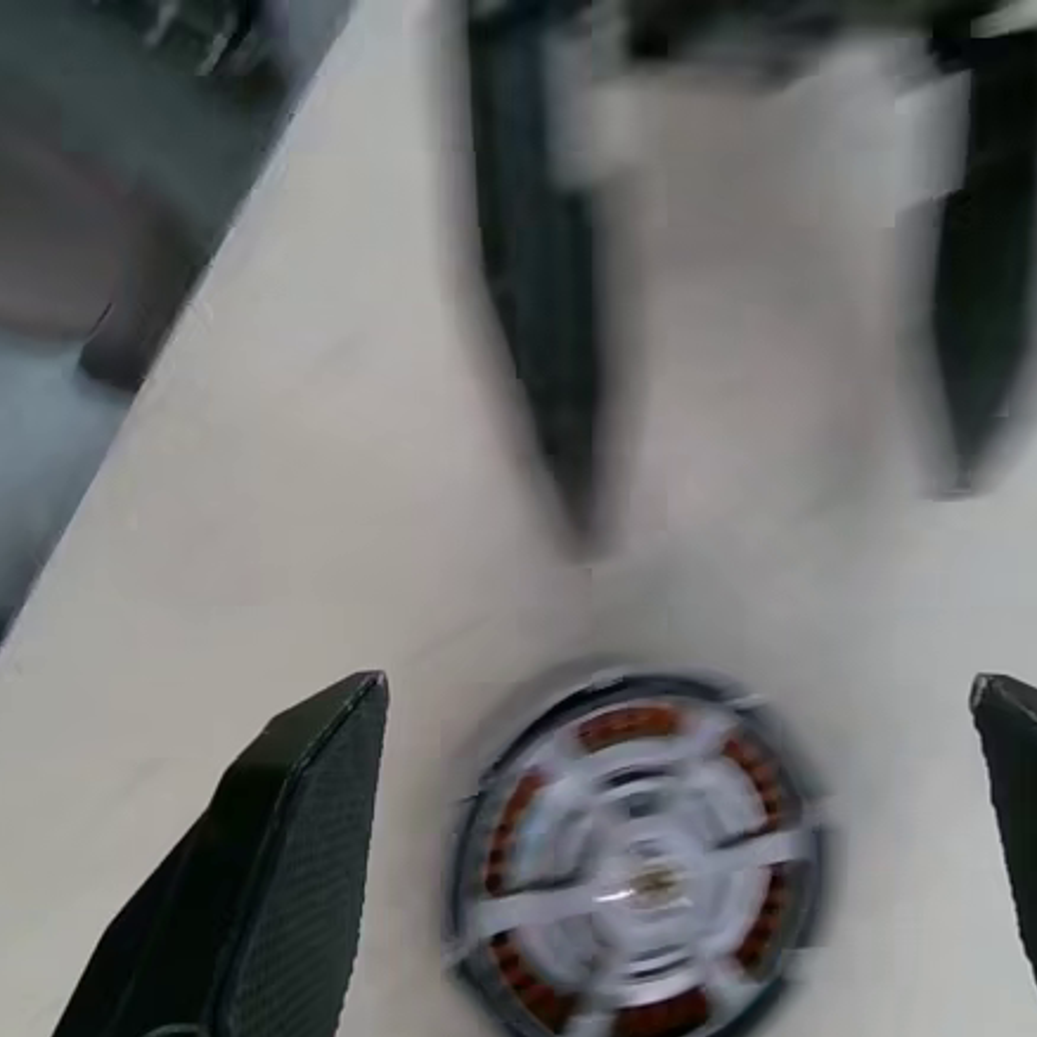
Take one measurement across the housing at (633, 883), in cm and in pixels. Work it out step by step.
Physical span ≈ 7.8 cm
Edges: (481, 1003), (792, 759)
Span in pixels = √((792 − 481)² + (1003 − 759)²) = 395 px
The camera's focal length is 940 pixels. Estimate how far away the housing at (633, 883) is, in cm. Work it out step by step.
Distance from the camera = focal length × physical span ÷ span in pixels = 940 × 7.8 ÷ 395 = 18.6 cm
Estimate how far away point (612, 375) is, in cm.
13.3
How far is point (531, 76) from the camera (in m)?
0.121
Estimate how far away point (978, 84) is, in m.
0.143
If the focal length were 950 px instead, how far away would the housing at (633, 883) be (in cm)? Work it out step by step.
Distance from the camera = focal length × physical span ÷ span in pixels = 950 × 7.8 ÷ 395 = 18.8 cm
